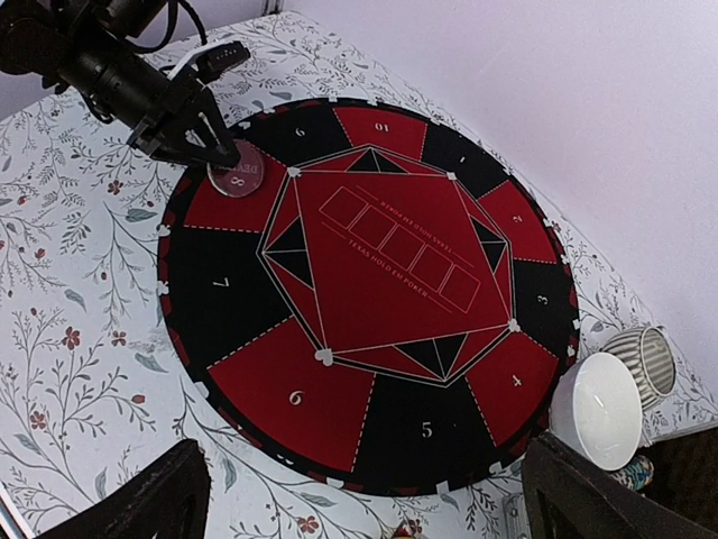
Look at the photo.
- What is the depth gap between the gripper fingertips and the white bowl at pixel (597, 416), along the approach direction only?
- Approx. 16.6 centimeters.
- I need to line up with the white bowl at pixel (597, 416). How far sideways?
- Right 24.6 centimeters.
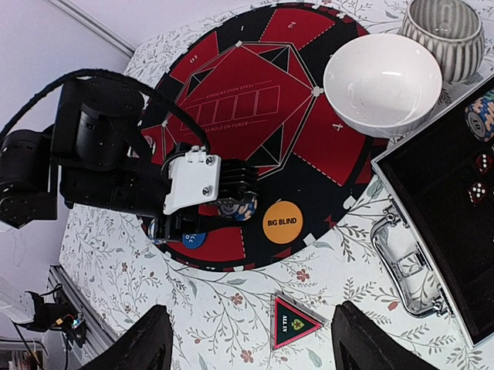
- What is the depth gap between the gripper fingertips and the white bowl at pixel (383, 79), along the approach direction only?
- Approx. 20.7 centimeters.
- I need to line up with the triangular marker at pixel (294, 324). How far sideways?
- Right 4.8 centimeters.
